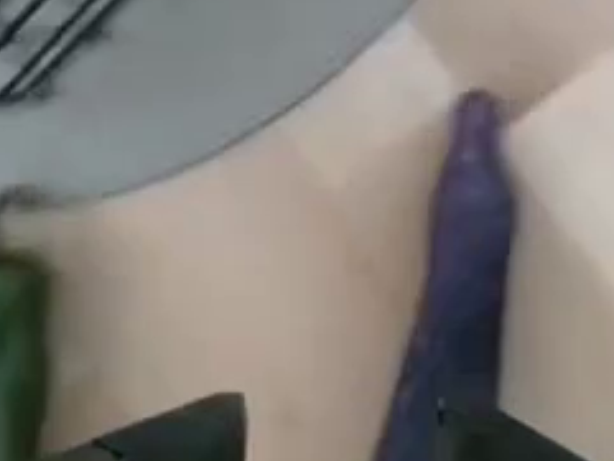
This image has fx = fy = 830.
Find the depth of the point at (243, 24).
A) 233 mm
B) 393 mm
A
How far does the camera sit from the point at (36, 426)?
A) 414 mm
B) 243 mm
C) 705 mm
B
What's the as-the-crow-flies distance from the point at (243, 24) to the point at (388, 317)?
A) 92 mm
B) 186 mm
A
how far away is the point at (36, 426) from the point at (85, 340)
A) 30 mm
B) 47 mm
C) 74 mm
A
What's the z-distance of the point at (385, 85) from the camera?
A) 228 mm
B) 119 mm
A
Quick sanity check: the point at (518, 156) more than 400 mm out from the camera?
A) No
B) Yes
A
